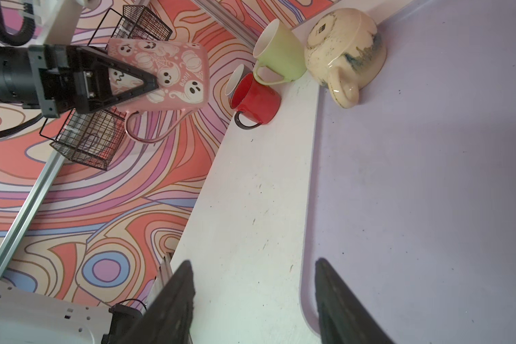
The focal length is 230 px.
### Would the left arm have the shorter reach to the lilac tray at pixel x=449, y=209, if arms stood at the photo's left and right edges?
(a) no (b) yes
a

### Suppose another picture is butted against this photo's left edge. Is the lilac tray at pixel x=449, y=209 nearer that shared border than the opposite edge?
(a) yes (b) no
b

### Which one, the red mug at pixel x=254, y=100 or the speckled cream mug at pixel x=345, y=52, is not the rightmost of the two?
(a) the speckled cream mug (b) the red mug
b

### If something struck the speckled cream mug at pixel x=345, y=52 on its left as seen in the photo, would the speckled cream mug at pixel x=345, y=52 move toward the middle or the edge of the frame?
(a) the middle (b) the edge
b

